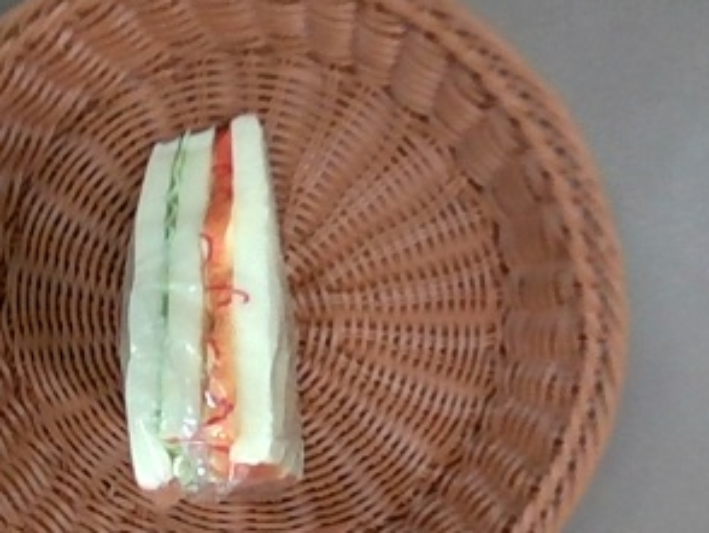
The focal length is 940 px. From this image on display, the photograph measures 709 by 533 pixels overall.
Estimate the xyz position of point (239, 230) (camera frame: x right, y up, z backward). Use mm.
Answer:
(-42, 13, -338)

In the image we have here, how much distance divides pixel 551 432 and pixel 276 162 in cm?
15.4

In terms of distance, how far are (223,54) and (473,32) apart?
0.104 m

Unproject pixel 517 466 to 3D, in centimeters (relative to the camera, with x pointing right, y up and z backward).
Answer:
(6.5, -8.1, -37.9)

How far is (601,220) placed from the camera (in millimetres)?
348

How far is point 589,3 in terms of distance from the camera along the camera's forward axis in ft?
1.288

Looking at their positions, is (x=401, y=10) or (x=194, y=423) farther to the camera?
(x=401, y=10)

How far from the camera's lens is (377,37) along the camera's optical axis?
0.356 m

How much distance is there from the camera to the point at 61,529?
1.319 ft

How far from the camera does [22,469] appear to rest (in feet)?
1.325

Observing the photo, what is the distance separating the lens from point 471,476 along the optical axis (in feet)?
1.311

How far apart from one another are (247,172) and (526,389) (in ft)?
0.474

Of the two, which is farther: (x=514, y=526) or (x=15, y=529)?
(x=15, y=529)

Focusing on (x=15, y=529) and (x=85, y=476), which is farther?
(x=85, y=476)

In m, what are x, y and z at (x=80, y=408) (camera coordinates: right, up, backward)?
(-0.124, -0.064, -0.412)

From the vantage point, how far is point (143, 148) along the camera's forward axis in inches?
15.30

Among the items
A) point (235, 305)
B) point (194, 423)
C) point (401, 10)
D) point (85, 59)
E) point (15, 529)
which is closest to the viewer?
point (194, 423)

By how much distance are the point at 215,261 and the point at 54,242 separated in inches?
4.17

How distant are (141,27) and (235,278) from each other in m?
0.112

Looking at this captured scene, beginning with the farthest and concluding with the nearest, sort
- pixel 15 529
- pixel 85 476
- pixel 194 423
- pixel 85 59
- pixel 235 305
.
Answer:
1. pixel 85 476
2. pixel 15 529
3. pixel 85 59
4. pixel 235 305
5. pixel 194 423

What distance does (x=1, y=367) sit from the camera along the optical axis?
407 millimetres

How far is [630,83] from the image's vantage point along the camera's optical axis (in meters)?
0.397

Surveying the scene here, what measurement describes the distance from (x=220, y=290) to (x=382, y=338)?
98mm
